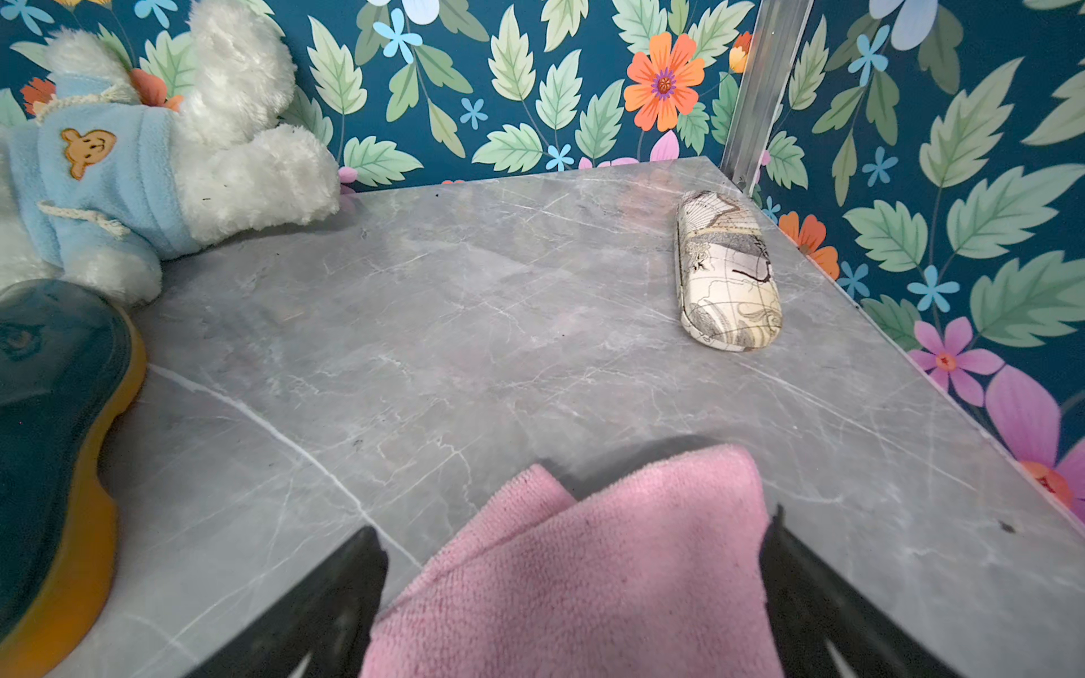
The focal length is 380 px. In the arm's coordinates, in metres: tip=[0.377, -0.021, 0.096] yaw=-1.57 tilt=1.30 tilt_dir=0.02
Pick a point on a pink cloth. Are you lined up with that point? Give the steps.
Pink cloth: at (616, 585)
Where the gripper would land, going straight down: (564, 608)
Offset right in the picture ≈ 0.018 m
Offset up in the picture ≈ 0.006 m
Picture right, in the arm's axes = (cos(yaw), sin(yaw)) = (cos(-1.57), sin(-1.57)) = (0.001, -1.000)
Picture up, in the arm's axes = (-sin(yaw), cos(yaw)) = (1.000, 0.001)
Move = offset right × picture right + offset up × picture up = 0.018 × (0.001, -1.000) + 0.006 × (1.000, 0.001) = (0.006, -0.018) m
New position = tip + move = (0.377, -0.021) + (0.006, -0.018) = (0.383, -0.039) m
Distance to move = √(0.006² + (-0.018)²) = 0.019 m
Lined up (within 0.02 m)? 0.019 < 0.02, so yes
